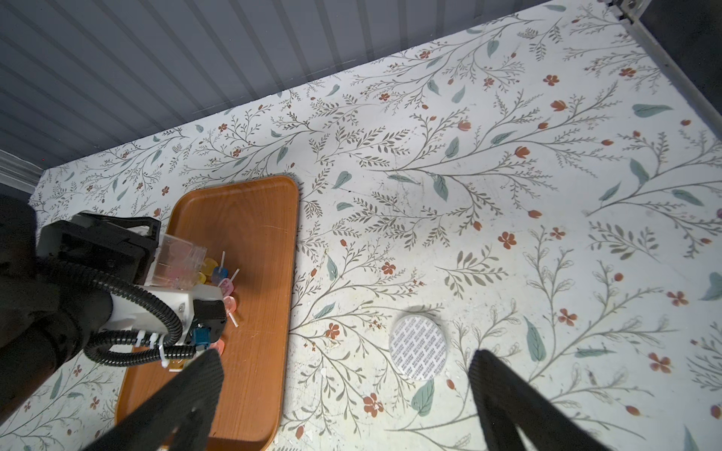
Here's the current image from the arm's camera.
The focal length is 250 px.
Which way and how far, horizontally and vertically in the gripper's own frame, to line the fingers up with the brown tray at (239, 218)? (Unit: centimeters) 16.3 centimetres left and 7.3 centimetres down.
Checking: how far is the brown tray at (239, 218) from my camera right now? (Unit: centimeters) 36.8 centimetres.
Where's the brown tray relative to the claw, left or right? Left.
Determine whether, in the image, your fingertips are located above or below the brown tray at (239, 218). Below.
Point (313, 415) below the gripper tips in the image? Yes.
